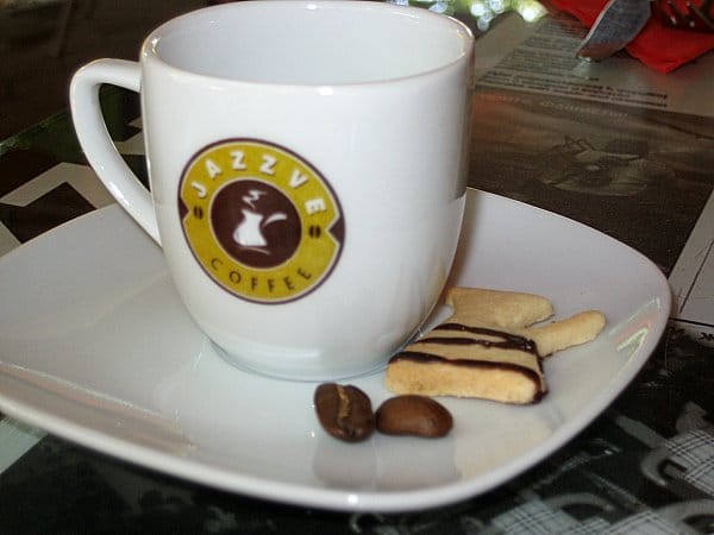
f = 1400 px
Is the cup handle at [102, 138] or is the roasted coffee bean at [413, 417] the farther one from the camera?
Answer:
cup handle
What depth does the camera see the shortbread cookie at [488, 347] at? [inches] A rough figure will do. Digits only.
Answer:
9
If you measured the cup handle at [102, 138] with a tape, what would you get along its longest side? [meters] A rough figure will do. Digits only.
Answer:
0.04
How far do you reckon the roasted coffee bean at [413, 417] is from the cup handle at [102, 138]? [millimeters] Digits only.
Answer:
84
